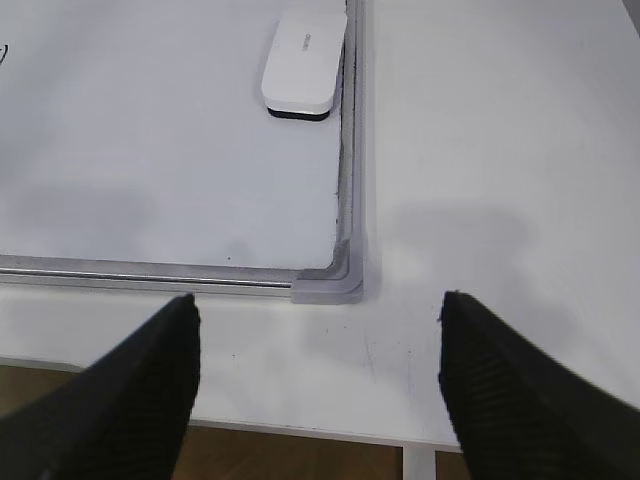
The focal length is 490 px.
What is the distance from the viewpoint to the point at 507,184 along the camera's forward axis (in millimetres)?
389

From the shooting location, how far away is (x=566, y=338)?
318 millimetres

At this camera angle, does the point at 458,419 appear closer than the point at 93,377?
No

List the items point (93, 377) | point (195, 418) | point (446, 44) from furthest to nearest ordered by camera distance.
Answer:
1. point (446, 44)
2. point (195, 418)
3. point (93, 377)

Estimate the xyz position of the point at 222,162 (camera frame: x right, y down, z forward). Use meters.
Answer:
(-0.081, -0.048, 0.398)

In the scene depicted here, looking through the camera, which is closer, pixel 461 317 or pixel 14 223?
pixel 461 317

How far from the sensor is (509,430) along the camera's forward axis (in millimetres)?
84

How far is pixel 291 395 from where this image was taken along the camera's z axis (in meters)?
0.300

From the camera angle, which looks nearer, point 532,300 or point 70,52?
point 532,300

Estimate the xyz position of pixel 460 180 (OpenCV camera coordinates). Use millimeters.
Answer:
(110, -33, 392)

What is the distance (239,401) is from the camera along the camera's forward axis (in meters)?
0.298

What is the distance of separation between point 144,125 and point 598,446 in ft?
1.378

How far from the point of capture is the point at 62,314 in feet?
1.075

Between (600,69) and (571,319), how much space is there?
26.9 cm

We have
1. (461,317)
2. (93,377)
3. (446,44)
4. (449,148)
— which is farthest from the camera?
(446,44)

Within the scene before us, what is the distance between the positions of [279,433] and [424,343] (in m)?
0.105

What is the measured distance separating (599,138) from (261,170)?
284mm

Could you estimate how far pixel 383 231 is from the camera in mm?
365

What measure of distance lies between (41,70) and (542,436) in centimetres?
51.9

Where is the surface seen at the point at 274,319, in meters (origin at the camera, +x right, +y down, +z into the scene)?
(-0.032, 0.065, 0.326)

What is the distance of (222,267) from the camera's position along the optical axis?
1.110ft

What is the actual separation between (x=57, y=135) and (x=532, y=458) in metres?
0.438

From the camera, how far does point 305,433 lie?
28.8 centimetres
